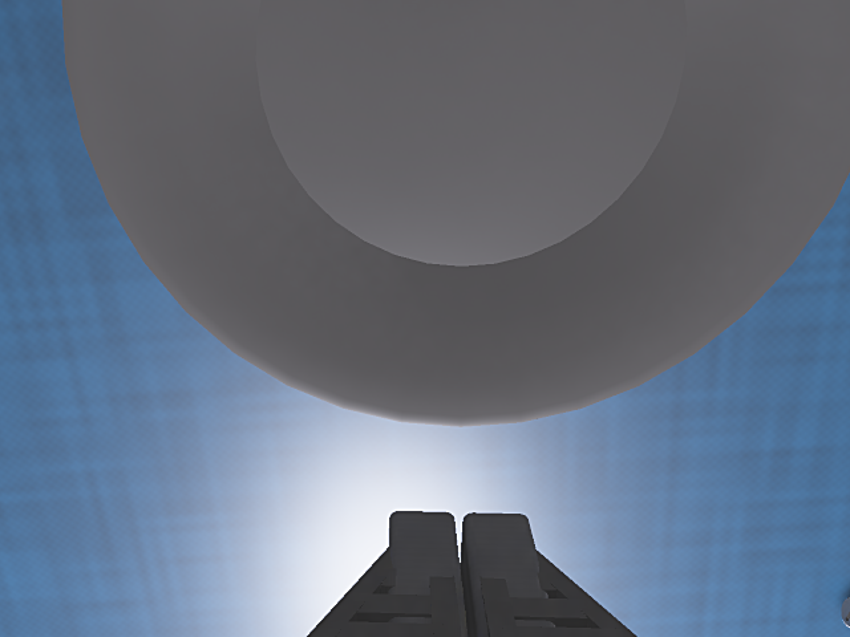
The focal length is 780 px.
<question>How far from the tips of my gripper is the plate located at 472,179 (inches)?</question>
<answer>I'd put it at 3.9in.</answer>
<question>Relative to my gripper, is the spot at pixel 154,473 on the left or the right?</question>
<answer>From what I can see, left.</answer>
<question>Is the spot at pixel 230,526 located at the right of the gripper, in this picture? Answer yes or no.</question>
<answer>No</answer>
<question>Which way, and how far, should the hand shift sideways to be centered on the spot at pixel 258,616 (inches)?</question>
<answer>My estimate is 2.0in left.</answer>
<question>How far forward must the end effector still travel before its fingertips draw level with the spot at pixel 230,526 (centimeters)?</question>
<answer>9.4cm more.</answer>
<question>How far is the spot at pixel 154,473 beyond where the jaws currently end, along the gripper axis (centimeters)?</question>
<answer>About 9.3cm along the axis.</answer>
